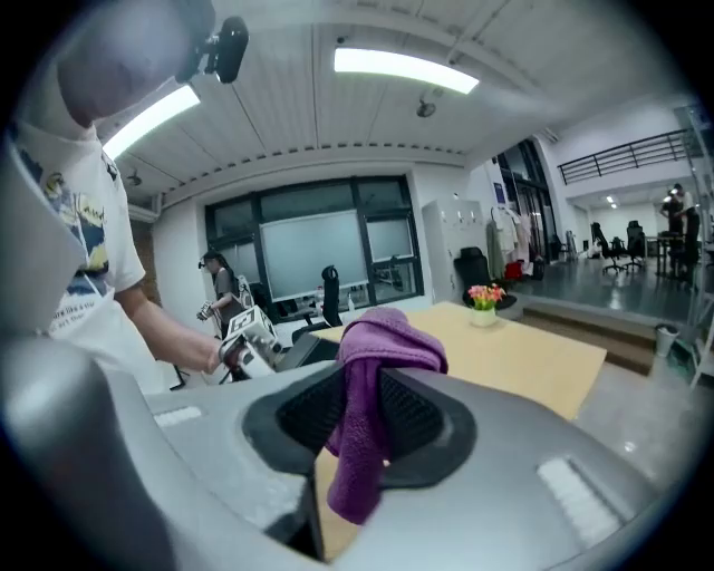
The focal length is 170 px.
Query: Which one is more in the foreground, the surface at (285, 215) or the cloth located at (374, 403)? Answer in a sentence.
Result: Between the cloth located at (374, 403) and the surface at (285, 215), the nearer to the camera turns out to be the cloth located at (374, 403).
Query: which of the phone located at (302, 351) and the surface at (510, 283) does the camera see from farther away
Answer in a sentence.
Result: Of the phone located at (302, 351) and the surface at (510, 283), the more remote from the camera is the surface at (510, 283).
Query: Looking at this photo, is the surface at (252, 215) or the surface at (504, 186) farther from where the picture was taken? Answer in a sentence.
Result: Of the surface at (252, 215) and the surface at (504, 186), the more remote from the camera is the surface at (504, 186).
